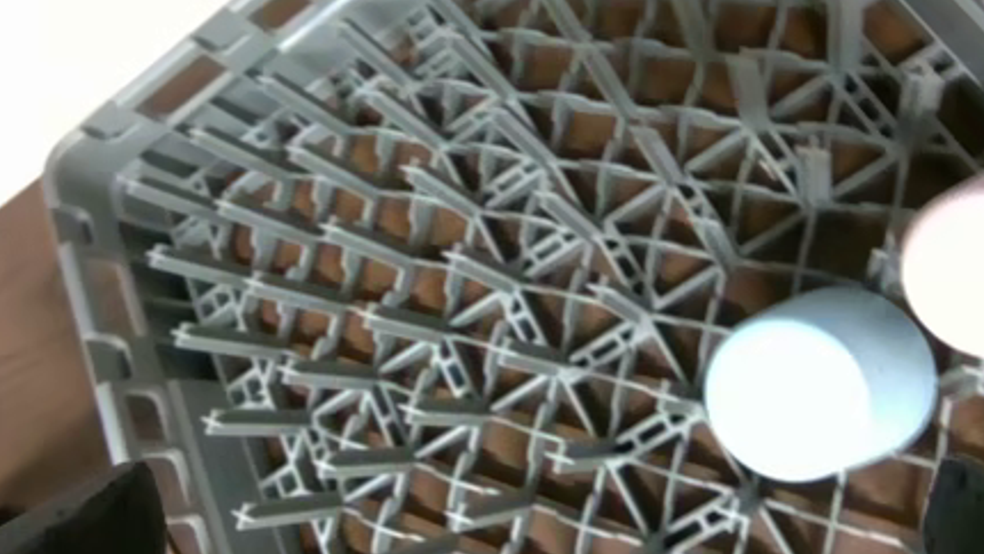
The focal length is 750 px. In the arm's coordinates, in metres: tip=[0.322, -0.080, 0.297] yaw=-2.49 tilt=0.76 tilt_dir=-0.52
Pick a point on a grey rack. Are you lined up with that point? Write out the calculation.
Grey rack: pixel (584, 106)
Spot straight below the gripper: (760, 469)
Error right in the picture ≈ -0.086 m
Error up in the picture ≈ 0.203 m
Picture right, in the arm's axes = (cos(yaw), sin(yaw)) = (cos(-2.49), sin(-2.49)) = (-0.795, -0.606)
Picture up, in the arm's axes = (-sin(yaw), cos(yaw)) = (0.606, -0.795)
Move = error right × picture right + error up × picture up = -0.086 × (-0.795, -0.606) + 0.203 × (0.606, -0.795) = (0.191, -0.109) m
New position = tip + move = (0.322, -0.080) + (0.191, -0.109) = (0.513, -0.189) m
Length of the move = √(0.191² + (-0.109)²) = 0.220 m
Lined up (within 0.02 m)? 0.220 ≥ 0.02, so no
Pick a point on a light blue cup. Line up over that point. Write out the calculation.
Light blue cup: pixel (822, 369)
Spot straight below the gripper: (760, 469)
Error right in the picture ≈ 0.033 m
Error up in the picture ≈ 0.035 m
Picture right, in the arm's axes = (cos(yaw), sin(yaw)) = (cos(-2.49), sin(-2.49)) = (-0.795, -0.606)
Picture up, in the arm's axes = (-sin(yaw), cos(yaw)) = (0.606, -0.795)
Move = error right × picture right + error up × picture up = 0.033 × (-0.795, -0.606) + 0.035 × (0.606, -0.795) = (-0.005, -0.048) m
New position = tip + move = (0.322, -0.080) + (-0.005, -0.048) = (0.317, -0.128) m
Length of the move = √((-0.005)² + (-0.048)²) = 0.048 m
Lined up before the move (within 0.02 m)? 0.048 ≥ 0.02, so no
